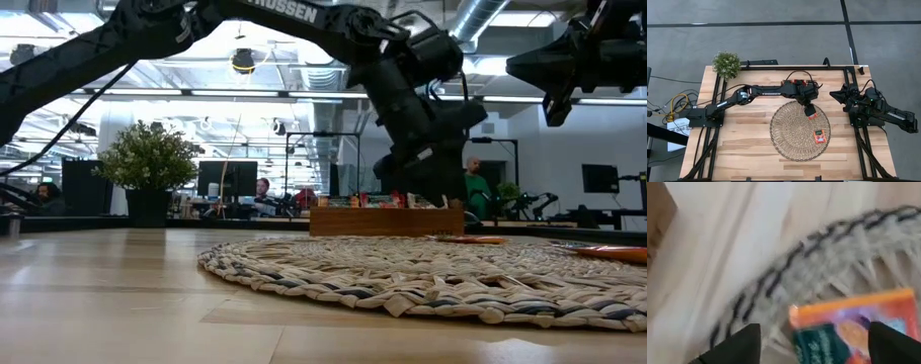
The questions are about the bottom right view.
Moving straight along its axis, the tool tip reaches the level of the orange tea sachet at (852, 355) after 0.034 m.
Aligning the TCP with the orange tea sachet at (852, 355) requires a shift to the right.
